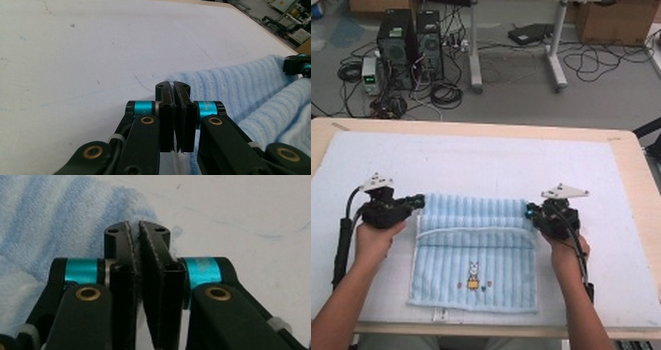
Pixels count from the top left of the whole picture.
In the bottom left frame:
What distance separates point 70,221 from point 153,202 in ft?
0.184

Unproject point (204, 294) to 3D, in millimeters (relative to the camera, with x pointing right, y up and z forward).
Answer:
(11, -7, 74)

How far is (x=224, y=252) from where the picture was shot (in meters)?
0.161

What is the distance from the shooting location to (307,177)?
19.6 centimetres

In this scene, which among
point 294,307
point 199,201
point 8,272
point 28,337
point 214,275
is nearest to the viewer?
point 28,337

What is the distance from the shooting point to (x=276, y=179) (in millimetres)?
192

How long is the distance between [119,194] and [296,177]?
12.0 cm

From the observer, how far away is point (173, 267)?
0.083m

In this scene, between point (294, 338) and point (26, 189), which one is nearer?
point (294, 338)

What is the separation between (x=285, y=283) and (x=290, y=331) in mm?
92

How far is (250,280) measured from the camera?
0.154m

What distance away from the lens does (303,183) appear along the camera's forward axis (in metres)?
0.192

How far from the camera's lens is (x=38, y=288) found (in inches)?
4.64

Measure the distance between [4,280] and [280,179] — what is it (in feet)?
0.555

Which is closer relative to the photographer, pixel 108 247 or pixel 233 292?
pixel 233 292

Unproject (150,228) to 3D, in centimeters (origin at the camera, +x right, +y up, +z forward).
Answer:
(-0.2, 1.2, 10.6)

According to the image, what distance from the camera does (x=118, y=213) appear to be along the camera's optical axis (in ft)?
0.437

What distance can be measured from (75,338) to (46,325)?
0.062 feet

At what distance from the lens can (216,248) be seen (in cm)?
16.1

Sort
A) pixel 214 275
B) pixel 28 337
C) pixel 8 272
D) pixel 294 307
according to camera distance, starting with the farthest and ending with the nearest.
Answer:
pixel 294 307 → pixel 8 272 → pixel 214 275 → pixel 28 337

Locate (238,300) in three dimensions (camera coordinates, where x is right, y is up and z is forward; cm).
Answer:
(1.8, -0.9, 7.2)

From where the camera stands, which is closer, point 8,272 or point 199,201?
point 8,272

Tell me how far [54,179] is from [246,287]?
0.109 m
